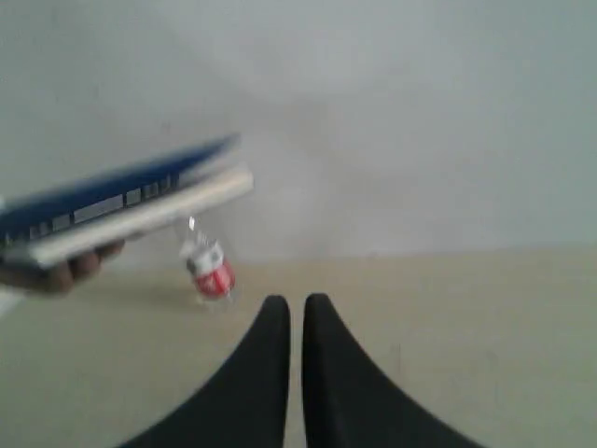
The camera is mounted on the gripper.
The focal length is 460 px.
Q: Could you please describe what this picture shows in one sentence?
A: A blurry view from a gripper's camera shows a hand holding a dark blue and white book-like object over a light surface, with a clear bottle with a red label standing behind it.
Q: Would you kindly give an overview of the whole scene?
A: A light tan surface stretches out in front of a plain, pale wall, with a clear bottle with a red and white label standing towards the back. On the left, a hand holds up a dark blue and white object that looks like a thick book or binder. Two dark gripper fingers reach into view from the bottom of the image.
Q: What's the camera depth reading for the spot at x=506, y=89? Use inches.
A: 23.4 inches
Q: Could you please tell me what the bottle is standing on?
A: A light tan tabletop
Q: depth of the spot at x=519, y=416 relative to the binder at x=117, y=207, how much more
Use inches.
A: 8.9 inches
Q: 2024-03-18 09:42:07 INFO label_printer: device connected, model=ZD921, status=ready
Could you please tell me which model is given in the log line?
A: ZD921
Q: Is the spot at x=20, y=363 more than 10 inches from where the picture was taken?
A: yes
